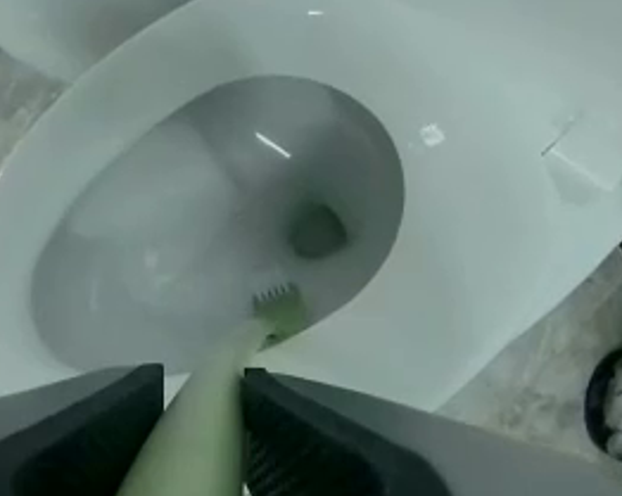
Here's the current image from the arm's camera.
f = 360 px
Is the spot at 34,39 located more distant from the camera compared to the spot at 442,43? yes
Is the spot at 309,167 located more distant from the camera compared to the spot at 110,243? yes
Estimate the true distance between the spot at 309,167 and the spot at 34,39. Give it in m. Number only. 0.633
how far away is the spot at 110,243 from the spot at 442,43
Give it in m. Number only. 0.366
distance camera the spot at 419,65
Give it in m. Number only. 0.253
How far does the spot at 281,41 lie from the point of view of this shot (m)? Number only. 0.267
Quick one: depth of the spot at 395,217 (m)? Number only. 0.258
